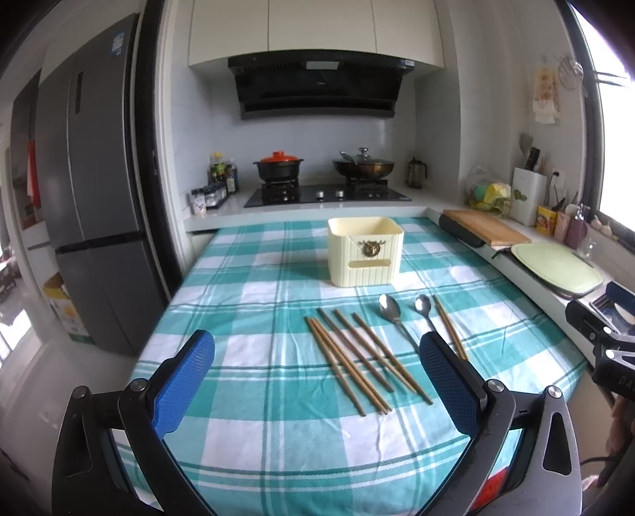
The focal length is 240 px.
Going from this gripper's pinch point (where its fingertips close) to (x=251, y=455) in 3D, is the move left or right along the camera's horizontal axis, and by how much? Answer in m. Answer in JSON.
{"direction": "left", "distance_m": 0.077}

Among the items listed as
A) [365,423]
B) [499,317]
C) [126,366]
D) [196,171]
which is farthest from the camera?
[126,366]

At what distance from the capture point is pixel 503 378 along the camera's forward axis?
28.2cm

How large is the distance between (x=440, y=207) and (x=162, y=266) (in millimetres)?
1242

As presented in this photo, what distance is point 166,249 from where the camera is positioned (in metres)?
0.880

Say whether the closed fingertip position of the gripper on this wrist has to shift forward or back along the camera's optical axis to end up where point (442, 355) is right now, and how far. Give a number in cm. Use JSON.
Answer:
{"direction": "back", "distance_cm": 4.3}

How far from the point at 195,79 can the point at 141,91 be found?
1.306 feet

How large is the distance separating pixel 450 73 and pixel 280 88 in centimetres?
89.3

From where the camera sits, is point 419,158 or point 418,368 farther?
point 419,158

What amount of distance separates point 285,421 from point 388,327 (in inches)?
10.00

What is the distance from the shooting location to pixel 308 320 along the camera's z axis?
1.491ft

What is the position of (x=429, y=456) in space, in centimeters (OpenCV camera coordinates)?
(13.7, 23.3, 20.2)

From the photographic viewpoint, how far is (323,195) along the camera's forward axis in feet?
3.474

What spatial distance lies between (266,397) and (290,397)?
0.034 meters

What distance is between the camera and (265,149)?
133.1 centimetres

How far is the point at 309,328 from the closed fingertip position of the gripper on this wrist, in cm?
32.2

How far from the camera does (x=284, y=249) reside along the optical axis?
74.9 cm

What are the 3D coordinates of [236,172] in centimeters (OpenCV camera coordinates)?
(-46.8, -53.1, 132.8)

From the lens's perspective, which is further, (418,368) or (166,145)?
(166,145)

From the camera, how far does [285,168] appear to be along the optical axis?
1.090 metres

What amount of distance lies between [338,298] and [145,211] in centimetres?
83.6

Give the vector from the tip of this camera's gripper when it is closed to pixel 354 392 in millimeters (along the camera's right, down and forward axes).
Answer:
(55, 149, 180)

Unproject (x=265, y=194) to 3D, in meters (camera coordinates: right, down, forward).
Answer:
(-0.240, -0.326, 1.127)

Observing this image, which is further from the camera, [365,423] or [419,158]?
[419,158]

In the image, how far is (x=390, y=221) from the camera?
58.9 centimetres

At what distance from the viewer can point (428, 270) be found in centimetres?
60.9

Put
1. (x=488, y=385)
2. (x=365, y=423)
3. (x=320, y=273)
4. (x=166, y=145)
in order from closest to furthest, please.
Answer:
(x=488, y=385) → (x=365, y=423) → (x=320, y=273) → (x=166, y=145)
